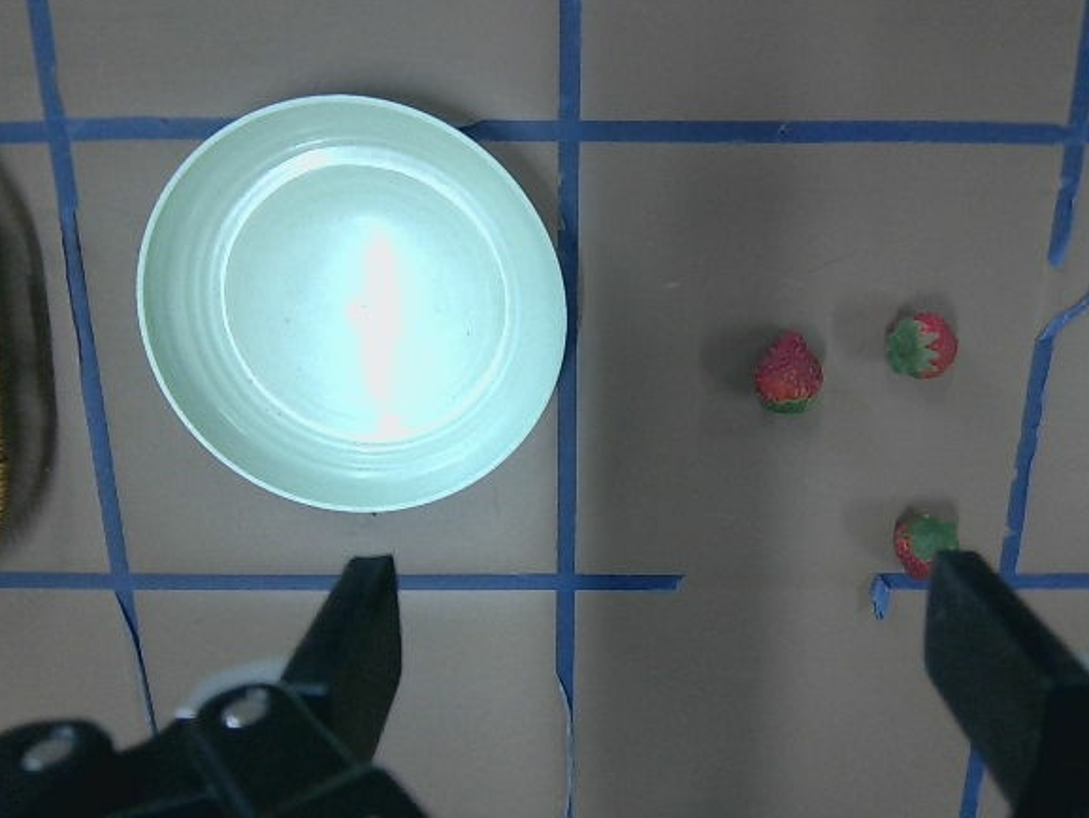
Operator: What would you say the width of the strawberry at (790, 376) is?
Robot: 0.033 metres
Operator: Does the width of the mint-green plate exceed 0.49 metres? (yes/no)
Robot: No
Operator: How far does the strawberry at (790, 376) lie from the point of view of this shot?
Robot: 0.417 metres
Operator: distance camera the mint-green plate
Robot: 0.426 metres
